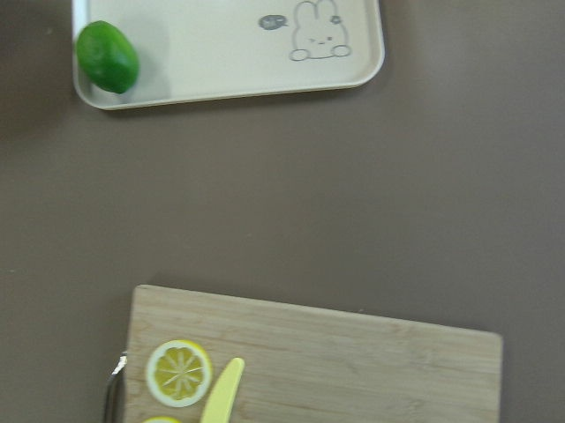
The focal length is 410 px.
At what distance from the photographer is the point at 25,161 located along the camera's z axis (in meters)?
0.422

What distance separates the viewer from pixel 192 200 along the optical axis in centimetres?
40.4

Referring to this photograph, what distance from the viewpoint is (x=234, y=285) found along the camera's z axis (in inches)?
15.44

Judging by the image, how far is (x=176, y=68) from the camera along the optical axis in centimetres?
41.6

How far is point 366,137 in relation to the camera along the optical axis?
398 mm

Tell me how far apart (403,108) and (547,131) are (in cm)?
13.6

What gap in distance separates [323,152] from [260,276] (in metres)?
0.135

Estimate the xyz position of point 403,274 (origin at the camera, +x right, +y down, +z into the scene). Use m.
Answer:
(0.112, 0.056, 0.382)

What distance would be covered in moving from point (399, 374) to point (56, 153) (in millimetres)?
394

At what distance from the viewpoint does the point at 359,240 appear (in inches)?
15.30

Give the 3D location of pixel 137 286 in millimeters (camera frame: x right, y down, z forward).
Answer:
(-135, 68, 381)

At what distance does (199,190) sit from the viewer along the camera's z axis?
1.328 ft

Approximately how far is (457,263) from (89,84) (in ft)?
1.322

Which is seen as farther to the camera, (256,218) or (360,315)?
(256,218)

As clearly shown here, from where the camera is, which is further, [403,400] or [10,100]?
[10,100]

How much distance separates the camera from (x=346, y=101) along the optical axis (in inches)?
15.88

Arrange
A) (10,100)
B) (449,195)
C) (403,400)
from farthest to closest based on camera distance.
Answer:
(10,100) > (449,195) > (403,400)

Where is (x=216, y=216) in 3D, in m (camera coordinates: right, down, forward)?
(-0.065, 0.002, 0.401)

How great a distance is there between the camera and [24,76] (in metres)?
0.432

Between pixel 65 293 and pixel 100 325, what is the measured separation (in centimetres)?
4.7

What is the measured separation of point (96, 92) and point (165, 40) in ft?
0.287

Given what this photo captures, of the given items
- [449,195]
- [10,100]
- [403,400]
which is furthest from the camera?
[10,100]
